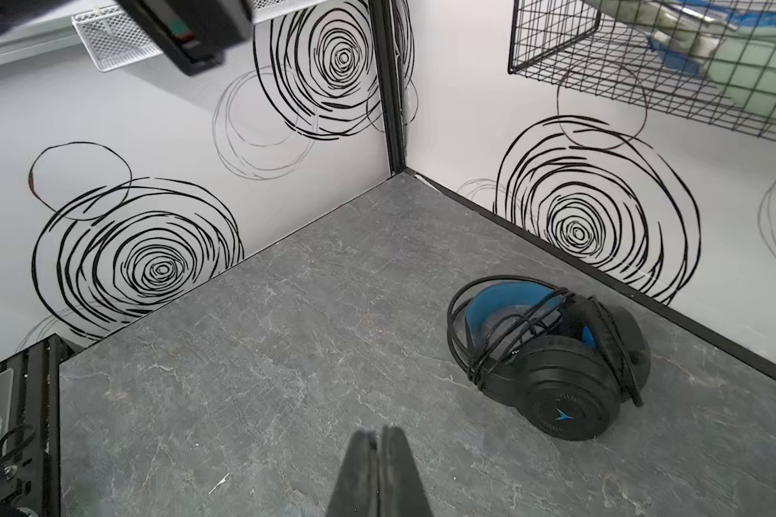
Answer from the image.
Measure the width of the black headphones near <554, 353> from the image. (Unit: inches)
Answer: Close to 8.9in.
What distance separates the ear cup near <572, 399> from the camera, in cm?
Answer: Around 35.2cm.
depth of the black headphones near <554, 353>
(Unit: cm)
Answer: That's 36.6cm.
